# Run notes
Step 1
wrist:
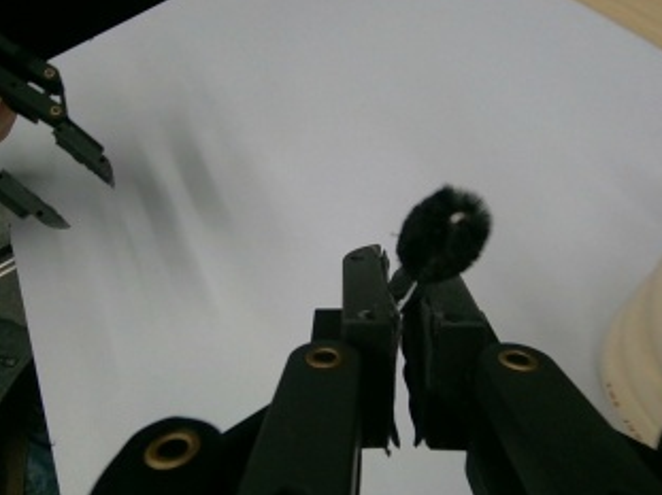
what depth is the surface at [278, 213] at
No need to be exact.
The depth is 33 cm.
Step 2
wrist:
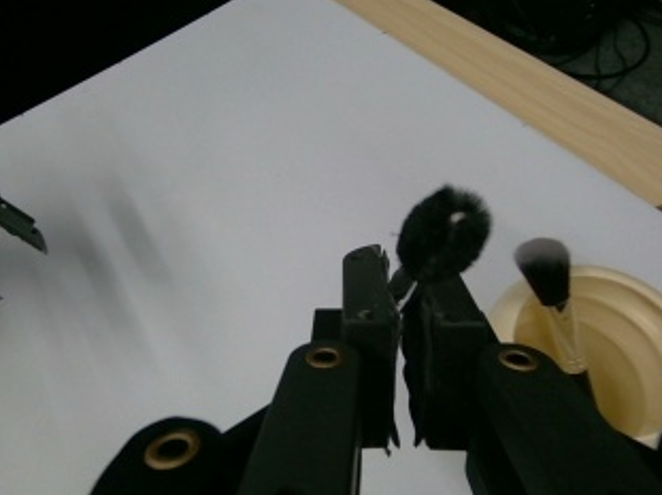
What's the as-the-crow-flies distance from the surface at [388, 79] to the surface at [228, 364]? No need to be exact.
It comes to 31 cm.
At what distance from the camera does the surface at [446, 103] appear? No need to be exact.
43 cm or so.
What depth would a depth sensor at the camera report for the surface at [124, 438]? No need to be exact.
It's about 33 cm away.
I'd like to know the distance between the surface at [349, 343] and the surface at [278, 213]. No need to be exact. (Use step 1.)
Just about 26 cm.
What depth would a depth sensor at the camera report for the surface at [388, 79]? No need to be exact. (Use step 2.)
Somewhere near 46 cm.
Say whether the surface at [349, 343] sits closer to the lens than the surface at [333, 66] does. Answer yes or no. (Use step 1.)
Yes
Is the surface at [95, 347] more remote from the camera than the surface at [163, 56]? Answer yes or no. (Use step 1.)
No
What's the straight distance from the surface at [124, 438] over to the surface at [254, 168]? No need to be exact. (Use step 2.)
roughly 25 cm
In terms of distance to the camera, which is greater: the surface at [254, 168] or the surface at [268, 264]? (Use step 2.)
My answer is the surface at [254, 168].
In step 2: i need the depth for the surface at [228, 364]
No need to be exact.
It's 34 cm away.
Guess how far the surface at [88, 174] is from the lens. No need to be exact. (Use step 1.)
40 cm or so.
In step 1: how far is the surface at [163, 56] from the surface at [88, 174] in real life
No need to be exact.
Straight line: 15 cm.
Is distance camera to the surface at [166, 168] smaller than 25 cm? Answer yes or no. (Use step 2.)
No
